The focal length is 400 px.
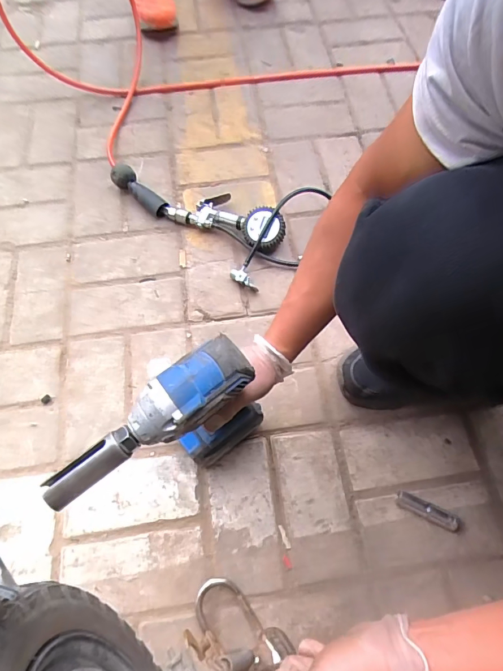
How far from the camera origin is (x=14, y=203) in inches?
29.88

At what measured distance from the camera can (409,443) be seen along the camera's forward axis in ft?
1.928

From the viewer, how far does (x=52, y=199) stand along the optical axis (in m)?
0.760

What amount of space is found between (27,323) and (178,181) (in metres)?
0.373

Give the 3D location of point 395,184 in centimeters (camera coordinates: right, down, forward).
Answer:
(13.7, -14.4, 38.3)

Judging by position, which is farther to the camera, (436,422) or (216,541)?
(436,422)

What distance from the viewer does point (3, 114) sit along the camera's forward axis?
838 millimetres

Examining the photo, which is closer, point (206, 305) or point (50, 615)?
point (50, 615)

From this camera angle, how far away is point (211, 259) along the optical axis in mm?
711

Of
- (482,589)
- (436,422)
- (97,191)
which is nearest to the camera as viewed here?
(482,589)

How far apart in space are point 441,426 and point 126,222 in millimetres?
627

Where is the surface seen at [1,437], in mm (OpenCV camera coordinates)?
(-364, 148, 586)

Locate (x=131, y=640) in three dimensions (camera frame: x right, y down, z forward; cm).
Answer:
(-11.7, 29.8, 39.5)

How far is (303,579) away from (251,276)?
45.3cm

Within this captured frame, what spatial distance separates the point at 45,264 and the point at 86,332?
6.23 inches

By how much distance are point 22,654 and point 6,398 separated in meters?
0.443

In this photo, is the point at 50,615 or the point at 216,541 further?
the point at 216,541

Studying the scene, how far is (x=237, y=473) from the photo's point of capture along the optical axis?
22.42 inches

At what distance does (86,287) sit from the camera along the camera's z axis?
689 mm

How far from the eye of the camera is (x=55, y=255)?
28.17 inches

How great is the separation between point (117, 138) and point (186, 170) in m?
0.177

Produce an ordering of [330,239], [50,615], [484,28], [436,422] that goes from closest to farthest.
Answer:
[484,28], [50,615], [330,239], [436,422]

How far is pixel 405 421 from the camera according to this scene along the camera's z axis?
59.9 cm
